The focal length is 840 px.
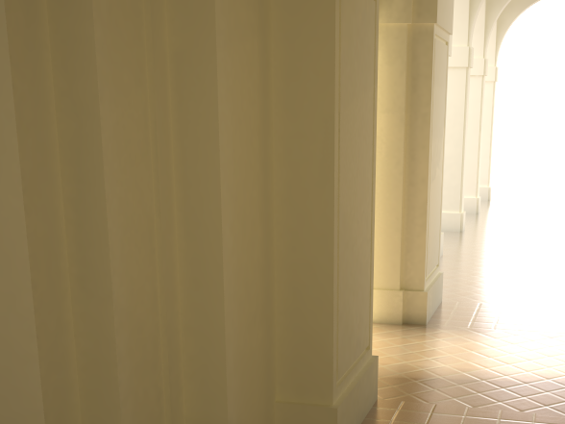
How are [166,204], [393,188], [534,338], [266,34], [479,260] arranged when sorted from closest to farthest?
[166,204], [266,34], [534,338], [393,188], [479,260]

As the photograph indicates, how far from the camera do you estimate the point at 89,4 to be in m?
4.55

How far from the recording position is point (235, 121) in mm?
5485

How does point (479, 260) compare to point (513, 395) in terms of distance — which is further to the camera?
point (479, 260)

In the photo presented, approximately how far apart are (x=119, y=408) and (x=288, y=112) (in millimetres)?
2440

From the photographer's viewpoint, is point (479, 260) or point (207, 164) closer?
point (207, 164)

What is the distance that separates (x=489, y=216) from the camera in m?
22.2

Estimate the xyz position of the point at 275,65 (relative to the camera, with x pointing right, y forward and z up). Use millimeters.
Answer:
(-39, 6116, 988)

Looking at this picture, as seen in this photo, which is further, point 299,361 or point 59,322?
point 299,361

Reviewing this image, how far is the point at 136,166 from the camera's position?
4979 mm

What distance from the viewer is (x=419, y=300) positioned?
413 inches

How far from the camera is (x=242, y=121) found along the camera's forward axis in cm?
560

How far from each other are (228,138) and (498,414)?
3.62m

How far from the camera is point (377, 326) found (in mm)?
10425

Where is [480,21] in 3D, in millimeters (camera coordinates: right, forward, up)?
(5083, 22257, 4792)

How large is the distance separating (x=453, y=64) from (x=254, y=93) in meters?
13.9

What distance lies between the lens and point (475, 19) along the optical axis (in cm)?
1889

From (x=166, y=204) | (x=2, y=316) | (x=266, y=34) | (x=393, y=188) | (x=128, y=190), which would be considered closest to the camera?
(x=2, y=316)

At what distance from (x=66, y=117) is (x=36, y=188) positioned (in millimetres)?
425

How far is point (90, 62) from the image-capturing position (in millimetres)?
4585

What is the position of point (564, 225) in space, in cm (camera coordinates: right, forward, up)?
(693, 2045, -29)

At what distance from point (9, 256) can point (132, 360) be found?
0.92 m

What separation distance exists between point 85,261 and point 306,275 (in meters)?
1.94
